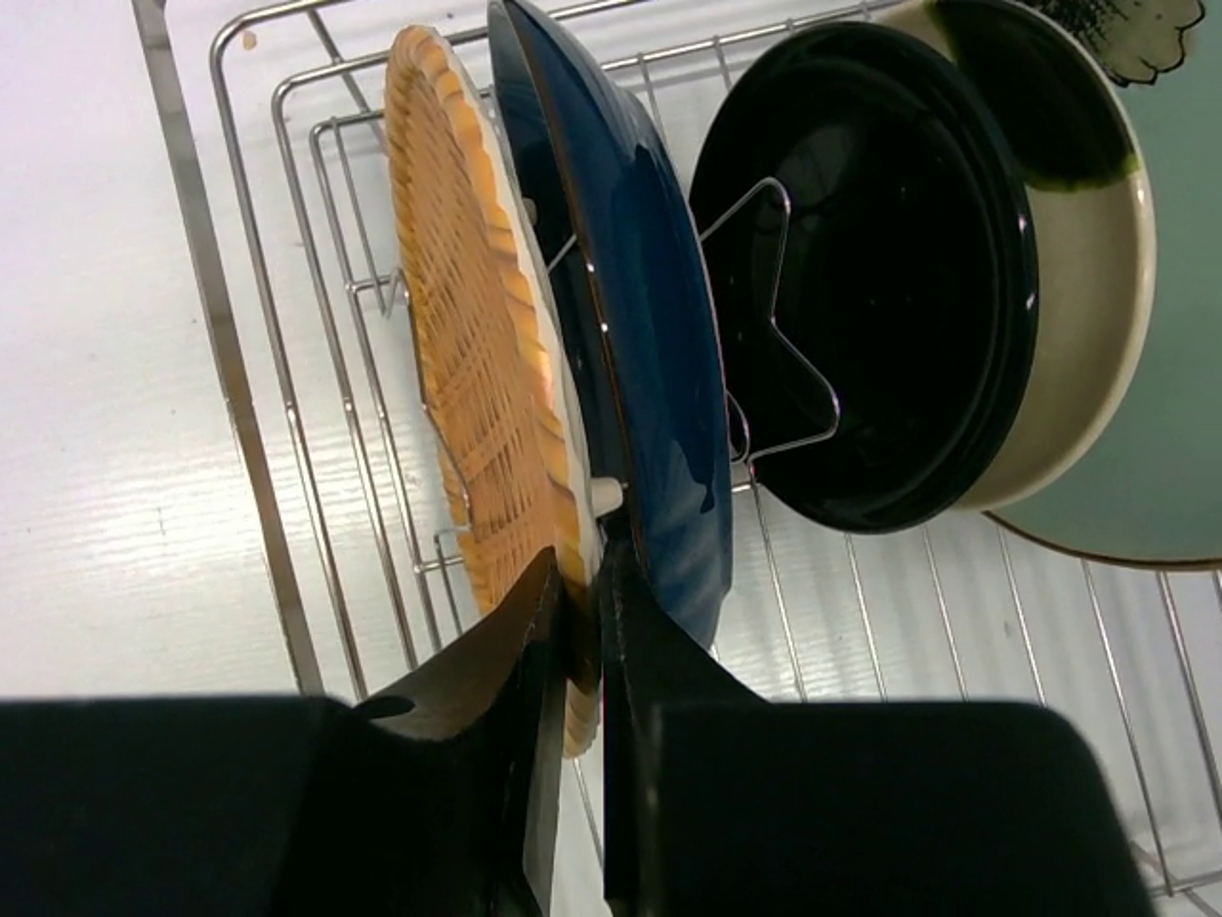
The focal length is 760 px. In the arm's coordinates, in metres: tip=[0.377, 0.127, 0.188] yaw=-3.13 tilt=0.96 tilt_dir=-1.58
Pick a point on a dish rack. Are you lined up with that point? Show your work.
Dish rack: pixel (944, 610)
Where the gripper would land if lowered straight down: (588, 561)
Gap right in the image: about 0.144 m
Gap up in the image: about -0.029 m
Image right, in the arm's axes = (cos(yaw), sin(yaw)) = (cos(-3.13), sin(-3.13)) = (-1.000, -0.012)
Image up, in the arm's axes = (-sin(yaw), cos(yaw)) = (0.012, -1.000)
Move = gap right * image right + gap up * image up = 0.144 * (-1.000, -0.012) + (-0.029) * (0.012, -1.000) = (-0.144, 0.027) m
Target = tip + move = (0.377, 0.127) + (-0.144, 0.027) = (0.233, 0.154) m
Length of the move = sqrt((-0.144)^2 + 0.027^2) = 0.147 m
Lined up (within 0.02 m)? 0.147 >= 0.02, so no
